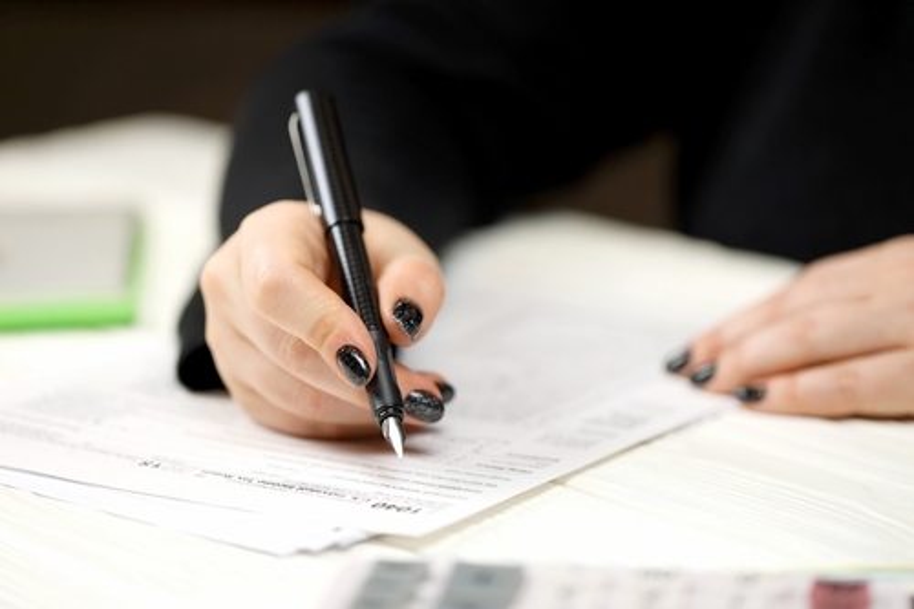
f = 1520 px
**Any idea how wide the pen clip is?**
About 0.3 cm across.

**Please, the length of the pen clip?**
close to 3.9 cm

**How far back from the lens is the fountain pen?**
Close to 51.8 cm.

